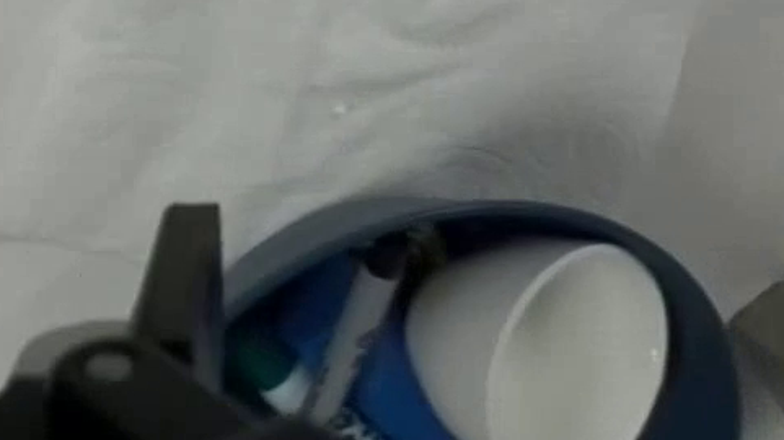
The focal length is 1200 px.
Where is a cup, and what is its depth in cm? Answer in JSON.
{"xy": [537, 323], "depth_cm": 28.6}
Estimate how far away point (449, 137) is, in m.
0.34
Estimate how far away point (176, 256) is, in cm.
13.9
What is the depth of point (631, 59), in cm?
34.8
